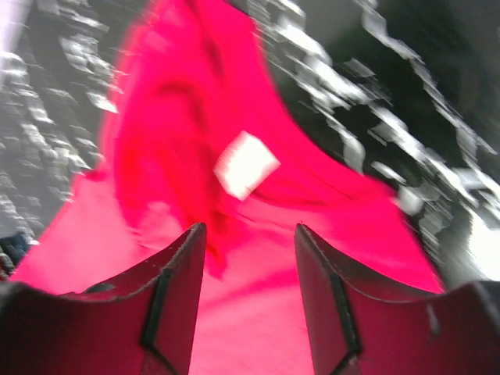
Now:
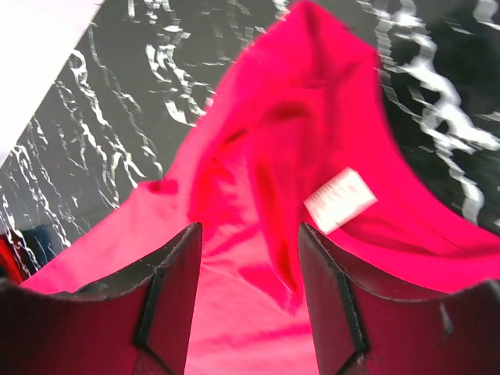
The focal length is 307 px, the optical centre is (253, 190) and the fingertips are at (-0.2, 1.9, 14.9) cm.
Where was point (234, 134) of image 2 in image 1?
[145, 116]
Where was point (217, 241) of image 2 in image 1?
[150, 218]
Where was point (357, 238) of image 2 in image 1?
[269, 203]
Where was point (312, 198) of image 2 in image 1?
[218, 165]
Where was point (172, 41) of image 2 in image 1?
[95, 36]
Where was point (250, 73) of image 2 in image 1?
[151, 55]
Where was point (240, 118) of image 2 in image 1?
[146, 98]
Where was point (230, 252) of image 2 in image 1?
[163, 228]
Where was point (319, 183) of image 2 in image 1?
[221, 150]
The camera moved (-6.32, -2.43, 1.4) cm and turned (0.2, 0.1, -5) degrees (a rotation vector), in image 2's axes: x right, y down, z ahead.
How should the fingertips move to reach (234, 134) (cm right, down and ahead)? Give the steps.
Same point in image 1: (145, 116)
Lens distortion: small
Without the rotation = (145, 116) rotated by (-0.2, -0.1, 5) degrees = (151, 108)
Disparity in x = 151 - 234 = -83 px
Pixels from centre = 151 - 253 = -102 px
Depth = (focal length * move right - pixels from centre * move ahead) / disparity = (307 * (-6.32) - (-102) * 1.4) / (-83) = (-1940.24 - (-142.8)) / (-83) = -1797.44 / (-83) = 21.7 cm
Right of the camera = (x - centre x) * depth / focal length = (234 - 253) * 21.7 / 307 = -1.3 cm
Down from the camera = (y - centre y) * depth / focal length = (134 - 190) * 21.7 / 307 = -4.0 cm
Offset = (right, down, depth) - fingertips = (-1.3, -4.0, 21.7) - (-0.2, 1.9, 14.9) = (-1.1, -5.9, 6.8) cm
Would the fingertips close on that exact spot? no
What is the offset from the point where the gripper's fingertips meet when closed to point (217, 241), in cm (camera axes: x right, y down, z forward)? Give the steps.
Same point in image 1: (150, 218)
Lens distortion: small
Without the rotation = (150, 218) rotated by (-0.2, -0.1, 5) degrees = (147, 210)
Disparity in x = 147 - 217 = -70 px
Pixels from centre = 147 - 253 = -106 px
Depth = (focal length * move right - pixels from centre * move ahead) / disparity = (307 * (-6.32) - (-106) * 1.4) / (-70) = (-1940.24 - (-148.4)) / (-70) = -1791.84 / (-70) = 25.6 cm
Right of the camera = (x - centre x) * depth / focal length = (217 - 253) * 25.6 / 307 = -3.0 cm
Down from the camera = (y - centre y) * depth / focal length = (241 - 190) * 25.6 / 307 = 4.3 cm
Offset = (right, down, depth) - fingertips = (-3.0, 4.3, 25.6) - (-0.2, 1.9, 14.9) = (-2.8, 2.4, 10.7) cm
Would the fingertips close on that exact spot? no
